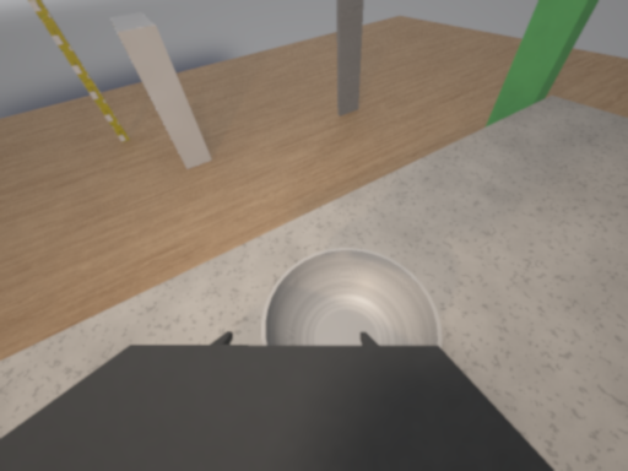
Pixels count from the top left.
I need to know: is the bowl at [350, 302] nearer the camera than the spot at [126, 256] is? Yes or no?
Yes
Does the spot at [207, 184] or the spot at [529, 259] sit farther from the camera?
spot at [207, 184]
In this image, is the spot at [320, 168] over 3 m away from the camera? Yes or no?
No
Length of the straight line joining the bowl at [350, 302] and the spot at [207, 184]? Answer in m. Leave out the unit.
1.951
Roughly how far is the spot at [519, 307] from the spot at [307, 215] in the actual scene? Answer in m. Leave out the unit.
0.239
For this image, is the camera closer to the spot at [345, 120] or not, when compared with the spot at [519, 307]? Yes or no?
No
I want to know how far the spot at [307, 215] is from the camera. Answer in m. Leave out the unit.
0.345
